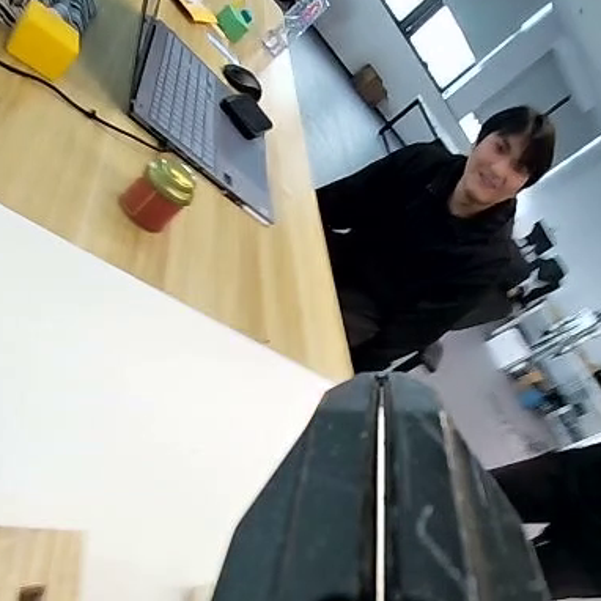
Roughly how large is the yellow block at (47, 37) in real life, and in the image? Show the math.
Actual size ≈ 6.5 cm
Edge pixels: (28, 65), (61, 17)
Apparent size = √((61 - 28)² + (65 - 17)²) = 58 px
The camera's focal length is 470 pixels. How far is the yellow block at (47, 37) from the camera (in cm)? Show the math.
Distance from the camera = focal length · actual size / apparent size = 470 · 6.5 / 58 = 52.7 cm
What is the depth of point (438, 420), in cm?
7.6
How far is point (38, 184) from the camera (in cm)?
44.4
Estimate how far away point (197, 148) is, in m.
0.689
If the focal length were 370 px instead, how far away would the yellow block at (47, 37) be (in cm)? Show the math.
Distance from the camera = focal length · actual size / apparent size = 370 · 6.5 / 58 = 41.5 cm
